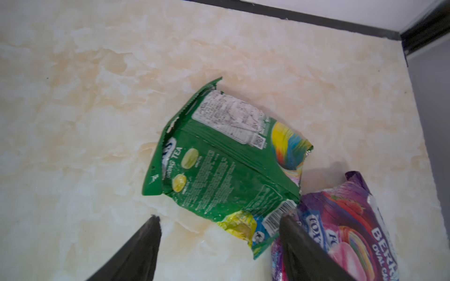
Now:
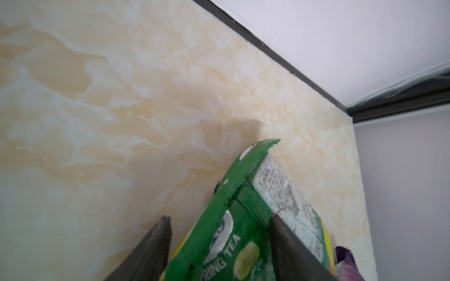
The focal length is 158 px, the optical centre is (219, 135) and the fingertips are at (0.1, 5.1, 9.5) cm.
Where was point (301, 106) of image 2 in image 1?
[297, 46]
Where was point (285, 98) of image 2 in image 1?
[273, 43]
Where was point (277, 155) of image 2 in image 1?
[262, 93]
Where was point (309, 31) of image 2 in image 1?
out of view
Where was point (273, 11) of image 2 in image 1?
out of view
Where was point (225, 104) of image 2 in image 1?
[208, 61]
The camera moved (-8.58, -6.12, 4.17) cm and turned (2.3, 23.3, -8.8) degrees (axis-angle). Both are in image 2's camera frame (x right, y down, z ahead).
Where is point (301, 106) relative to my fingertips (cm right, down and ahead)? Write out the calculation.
In image 1: (297, 46)
Lens distortion: small
With the camera's turn undone = (297, 46) rotated by (-2.3, -23.3, 8.8) degrees = (237, 70)
Disparity in x = 237 − 301 = -64 px
Pixels from centre = 237 − 219 = 18 px
Depth = (focal length × move right − pixels from centre × move ahead) / disparity = (158 × (-8.58) − 18 × 4.17) / (-64) = (-1355.64 − 75.06) / (-64) = -1430.7 / (-64) = 22.4 cm
Right of the camera ≈ 11.7 cm
Down from the camera ≈ -3.8 cm
Offset = (right, down, depth) − fingertips = (11.7, -3.8, 22.4) − (0.1, 5.1, 9.5) = (11.6, -8.9, 12.9) cm
Would the fingertips close on that exact spot? no
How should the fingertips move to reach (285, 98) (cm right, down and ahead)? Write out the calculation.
In image 1: (273, 43)
Lens distortion: small
With the camera's turn undone = (273, 43) rotated by (-2.3, -23.3, 8.8) degrees = (218, 61)
Disparity in x = 218 − 285 = -67 px
Pixels from centre = 218 − 219 = -1 px
Depth = (focal length × move right − pixels from centre × move ahead) / disparity = (158 × (-8.58) − (-1) × 4.17) / (-67) = (-1355.64 − (-4.17)) / (-67) = -1351.47 / (-67) = 20.2 cm
Right of the camera ≈ 8.6 cm
Down from the camera ≈ -4.4 cm
Offset = (right, down, depth) − fingertips = (8.6, -4.4, 20.2) − (0.1, 5.1, 9.5) = (8.5, -9.5, 10.7) cm
Would the fingertips close on that exact spot? no
